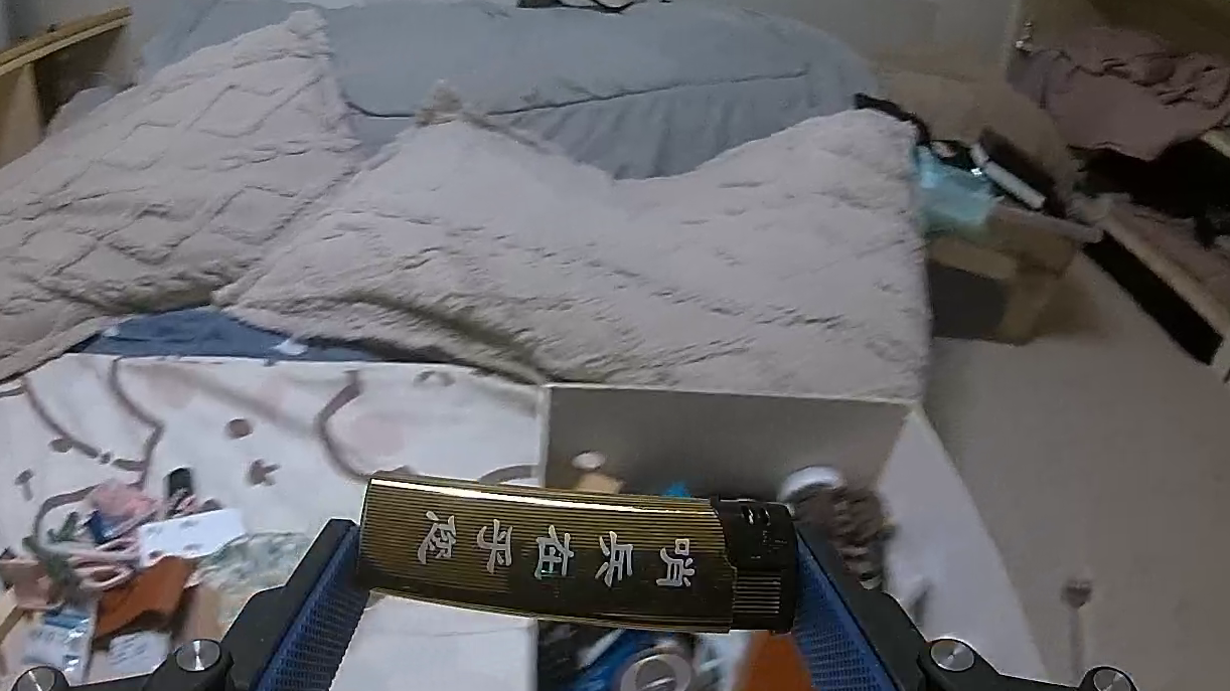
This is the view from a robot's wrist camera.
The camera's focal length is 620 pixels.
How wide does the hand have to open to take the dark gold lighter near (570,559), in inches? 0.9 in
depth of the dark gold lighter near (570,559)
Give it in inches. 4.1 in
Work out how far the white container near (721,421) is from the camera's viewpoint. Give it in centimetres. 40.1 cm
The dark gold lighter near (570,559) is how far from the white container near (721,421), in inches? 12.3 in
